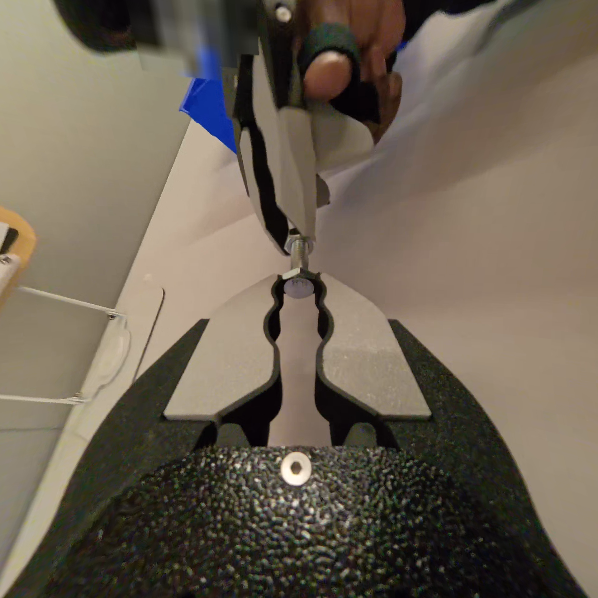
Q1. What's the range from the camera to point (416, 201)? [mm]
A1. 189 mm or so.

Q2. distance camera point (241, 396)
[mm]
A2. That's 68 mm.

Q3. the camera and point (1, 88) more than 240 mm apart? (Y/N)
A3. Y

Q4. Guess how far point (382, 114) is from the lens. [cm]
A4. Estimated at 16.6 cm.

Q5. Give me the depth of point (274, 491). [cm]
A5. I'd estimate 4.7 cm.

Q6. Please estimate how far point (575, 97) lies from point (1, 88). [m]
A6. They're about 0.758 m apart.

